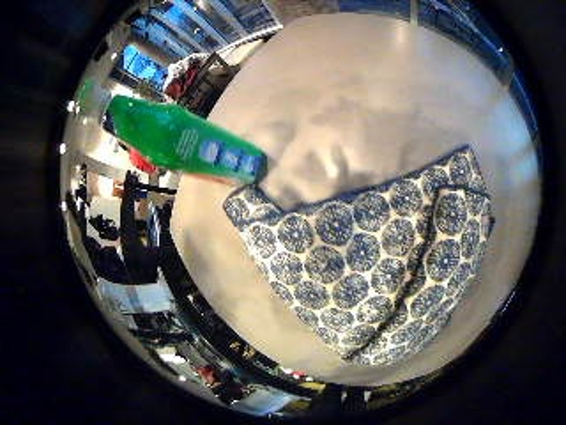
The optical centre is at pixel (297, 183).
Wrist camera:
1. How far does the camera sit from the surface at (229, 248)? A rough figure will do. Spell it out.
one hundred ninety-seven millimetres
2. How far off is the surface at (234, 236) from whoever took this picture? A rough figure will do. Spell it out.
one hundred ninety-eight millimetres
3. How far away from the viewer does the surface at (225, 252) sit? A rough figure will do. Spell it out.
one hundred ninety-eight millimetres
